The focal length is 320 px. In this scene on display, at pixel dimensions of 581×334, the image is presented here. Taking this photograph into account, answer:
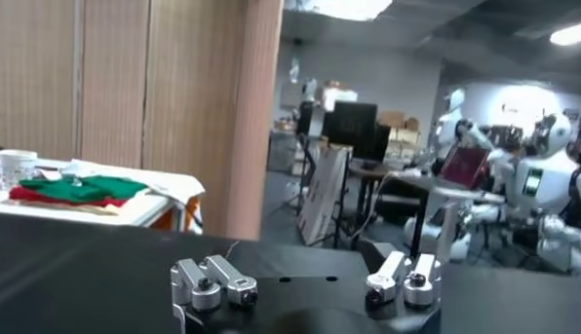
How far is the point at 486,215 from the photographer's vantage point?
6.653ft

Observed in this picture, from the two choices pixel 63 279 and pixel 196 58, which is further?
pixel 196 58

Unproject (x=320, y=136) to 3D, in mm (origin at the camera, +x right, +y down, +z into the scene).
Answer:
(292, -294, 3149)

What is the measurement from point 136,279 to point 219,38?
65.13 inches

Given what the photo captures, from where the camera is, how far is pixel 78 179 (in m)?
0.786

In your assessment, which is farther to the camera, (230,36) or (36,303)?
(230,36)

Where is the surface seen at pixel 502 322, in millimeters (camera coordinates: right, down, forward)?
(316, 232, 466)

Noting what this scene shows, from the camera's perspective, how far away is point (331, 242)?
8.474 ft

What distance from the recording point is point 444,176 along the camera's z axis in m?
2.016

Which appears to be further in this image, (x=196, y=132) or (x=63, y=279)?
(x=196, y=132)

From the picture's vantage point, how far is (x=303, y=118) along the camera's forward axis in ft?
11.138

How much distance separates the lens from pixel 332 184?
2619mm

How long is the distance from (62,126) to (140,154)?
22.27 inches

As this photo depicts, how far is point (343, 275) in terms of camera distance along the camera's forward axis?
561 mm

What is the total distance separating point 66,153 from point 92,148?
0.182 m

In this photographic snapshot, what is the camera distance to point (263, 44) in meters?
1.616

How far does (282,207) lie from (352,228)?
151.3cm

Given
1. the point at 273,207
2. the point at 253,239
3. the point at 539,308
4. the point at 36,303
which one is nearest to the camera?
the point at 36,303

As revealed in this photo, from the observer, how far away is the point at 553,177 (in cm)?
173.9

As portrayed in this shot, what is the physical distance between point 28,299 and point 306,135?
3.017 meters

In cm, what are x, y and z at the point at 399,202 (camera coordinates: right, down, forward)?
(132.6, 42.8, 388.6)

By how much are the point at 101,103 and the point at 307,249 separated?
1.664 meters

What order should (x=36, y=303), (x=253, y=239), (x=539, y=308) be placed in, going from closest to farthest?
(x=36, y=303) < (x=539, y=308) < (x=253, y=239)
